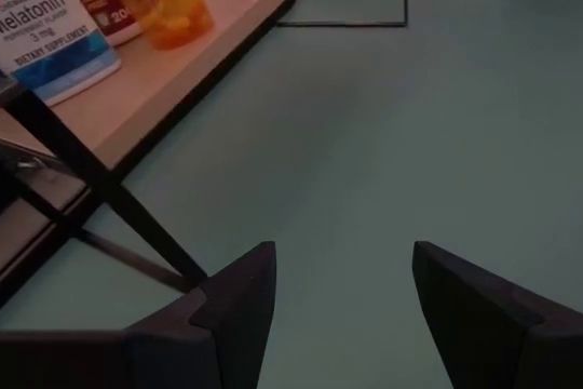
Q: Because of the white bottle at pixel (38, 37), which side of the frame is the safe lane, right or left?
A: Right
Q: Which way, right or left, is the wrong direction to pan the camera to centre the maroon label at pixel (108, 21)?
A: Right
